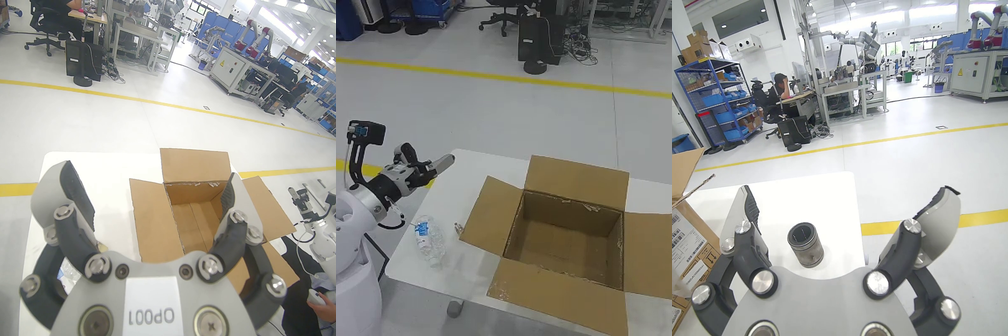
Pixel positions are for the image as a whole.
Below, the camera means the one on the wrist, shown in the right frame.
The longest side of the short dark metal cylinder at x=805, y=244 is approximately 8.1 cm.
The estimated width of the short dark metal cylinder at x=805, y=244 is 4.6 cm.
The short dark metal cylinder at x=805, y=244 appears at a camera distance of 25.1 cm.
